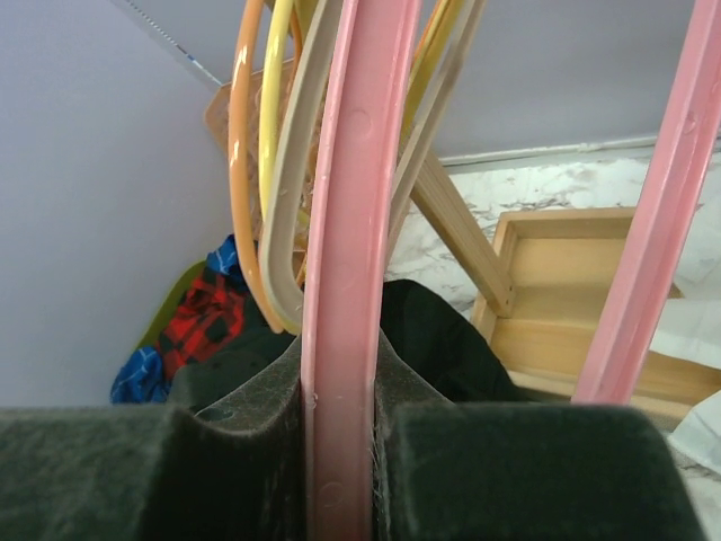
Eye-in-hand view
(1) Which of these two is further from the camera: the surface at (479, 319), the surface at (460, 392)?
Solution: the surface at (479, 319)
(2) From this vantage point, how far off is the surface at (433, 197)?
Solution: Looks like 41.5 cm.
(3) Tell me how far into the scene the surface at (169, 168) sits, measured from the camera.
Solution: Maybe 79.8 cm.
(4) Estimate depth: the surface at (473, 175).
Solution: Around 75.7 cm.
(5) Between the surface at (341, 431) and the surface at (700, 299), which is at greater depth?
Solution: Probably the surface at (700, 299).
